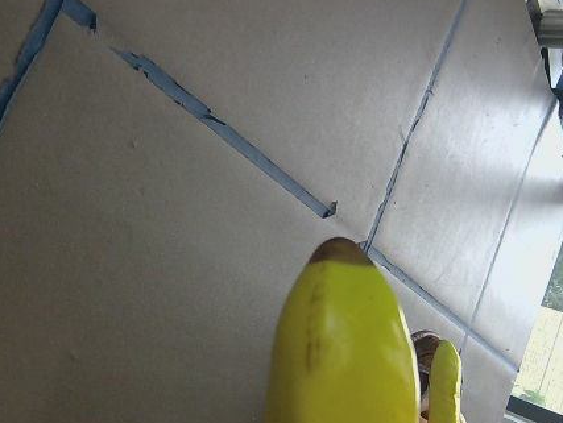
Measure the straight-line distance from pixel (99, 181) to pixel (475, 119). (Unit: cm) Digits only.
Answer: 54.6
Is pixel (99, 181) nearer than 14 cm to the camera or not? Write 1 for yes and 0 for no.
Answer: 0
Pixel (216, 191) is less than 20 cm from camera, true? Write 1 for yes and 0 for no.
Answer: 0
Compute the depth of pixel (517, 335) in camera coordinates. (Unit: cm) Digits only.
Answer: 115.8
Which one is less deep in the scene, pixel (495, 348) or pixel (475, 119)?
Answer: pixel (475, 119)
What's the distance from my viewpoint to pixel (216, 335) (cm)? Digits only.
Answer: 44.5
